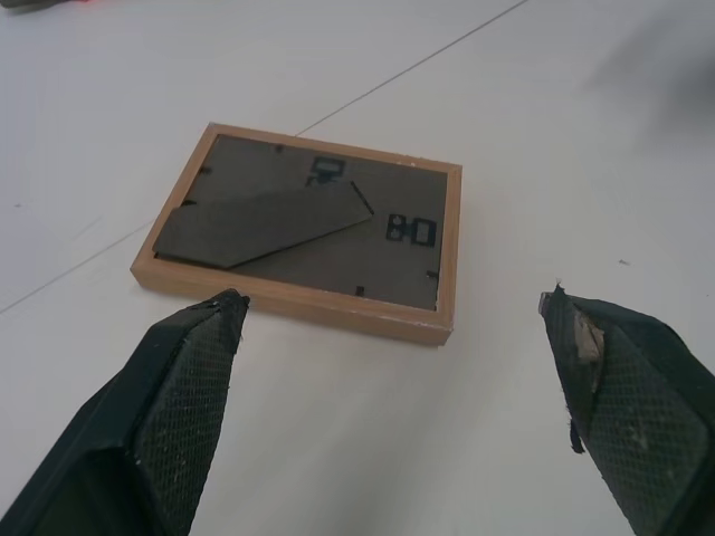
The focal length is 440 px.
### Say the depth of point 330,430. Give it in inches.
7.2 in.

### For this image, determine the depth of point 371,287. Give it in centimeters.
19.8 cm.

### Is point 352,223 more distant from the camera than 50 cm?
Nope.

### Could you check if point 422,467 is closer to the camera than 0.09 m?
Nope.

